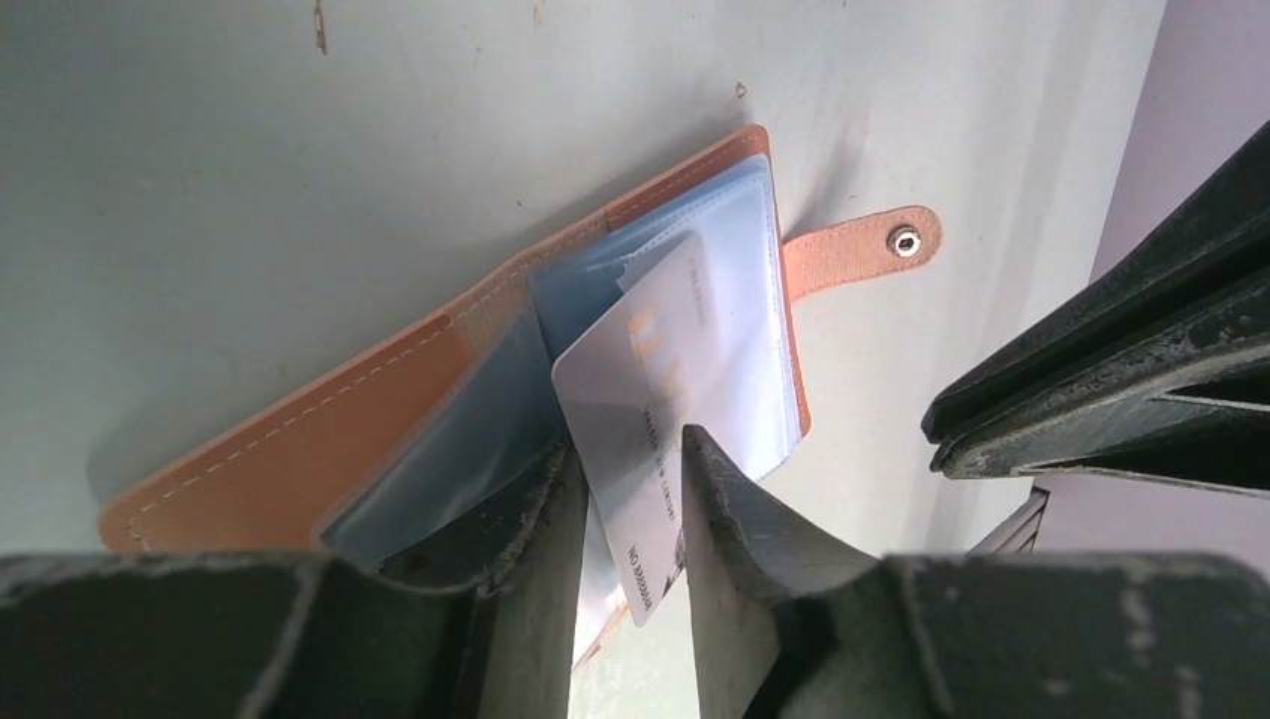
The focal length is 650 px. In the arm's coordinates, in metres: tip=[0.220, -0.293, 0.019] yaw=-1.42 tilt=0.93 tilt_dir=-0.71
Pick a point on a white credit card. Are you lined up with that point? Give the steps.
White credit card: at (637, 373)
Spot straight below the gripper: (631, 438)
Offset right in the picture ≈ -0.003 m
Offset up in the picture ≈ 0.018 m
Picture right, in the arm's axes = (cos(yaw), sin(yaw)) = (cos(-1.42), sin(-1.42)) = (0.150, -0.989)
Picture up, in the arm's axes = (-sin(yaw), cos(yaw)) = (0.989, 0.150)
Move = offset right · picture right + offset up · picture up = -0.003 · (0.150, -0.989) + 0.018 · (0.989, 0.150) = (0.017, 0.006) m
New position = tip + move = (0.220, -0.293) + (0.017, 0.006) = (0.237, -0.287) m
Distance to move = √(0.017² + 0.006²) = 0.018 m
Lined up (within 0.02 m)? 0.018 < 0.02, so yes
